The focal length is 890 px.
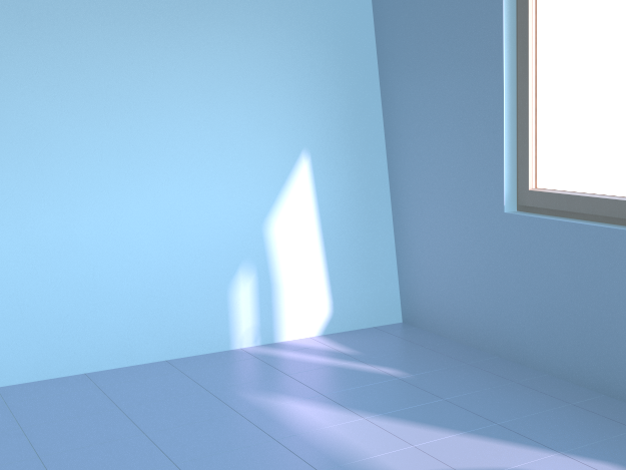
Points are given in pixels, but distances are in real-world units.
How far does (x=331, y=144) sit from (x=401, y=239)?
25.8 inches

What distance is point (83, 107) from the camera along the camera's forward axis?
4258mm

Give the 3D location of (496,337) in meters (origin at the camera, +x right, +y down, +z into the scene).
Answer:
(0.89, 0.50, 4.26)

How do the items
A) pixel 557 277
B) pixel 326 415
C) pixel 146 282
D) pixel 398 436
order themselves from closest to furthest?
pixel 398 436, pixel 326 415, pixel 557 277, pixel 146 282

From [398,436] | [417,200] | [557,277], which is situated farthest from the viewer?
[417,200]

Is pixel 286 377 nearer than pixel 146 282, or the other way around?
pixel 286 377

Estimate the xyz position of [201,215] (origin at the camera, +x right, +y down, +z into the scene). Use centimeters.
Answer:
(-55, -10, 450)

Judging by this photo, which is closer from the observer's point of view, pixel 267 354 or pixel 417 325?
pixel 267 354

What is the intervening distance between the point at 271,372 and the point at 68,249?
1103 millimetres

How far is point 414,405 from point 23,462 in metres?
1.50

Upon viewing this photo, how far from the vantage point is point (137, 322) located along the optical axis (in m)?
4.40

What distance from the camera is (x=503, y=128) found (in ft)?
13.3

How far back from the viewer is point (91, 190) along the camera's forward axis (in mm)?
4267

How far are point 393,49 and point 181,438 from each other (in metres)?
2.46

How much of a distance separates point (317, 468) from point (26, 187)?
1.97 meters

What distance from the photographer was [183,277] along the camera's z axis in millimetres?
4470

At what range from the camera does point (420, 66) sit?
15.1ft

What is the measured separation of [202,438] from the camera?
341 centimetres

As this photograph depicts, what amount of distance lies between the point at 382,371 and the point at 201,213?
3.96 ft

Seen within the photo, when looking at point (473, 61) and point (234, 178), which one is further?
point (234, 178)

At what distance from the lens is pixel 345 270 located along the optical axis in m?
4.86

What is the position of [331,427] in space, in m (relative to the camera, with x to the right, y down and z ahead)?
(0.07, 0.75, 3.44)

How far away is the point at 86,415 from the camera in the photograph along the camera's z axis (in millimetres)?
3732
